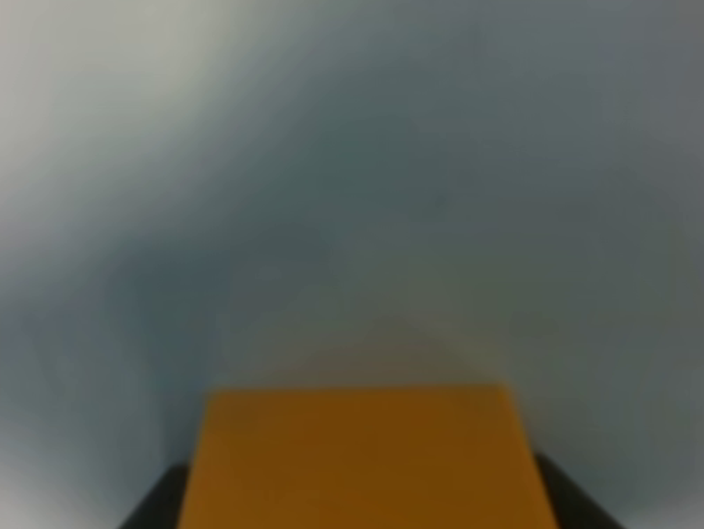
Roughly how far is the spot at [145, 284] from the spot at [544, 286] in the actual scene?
About 0.049 metres, straight-line.
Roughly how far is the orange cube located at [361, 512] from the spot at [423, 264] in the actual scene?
About 0.030 metres, straight-line.
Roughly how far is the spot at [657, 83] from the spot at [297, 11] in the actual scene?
About 0.039 metres, straight-line.
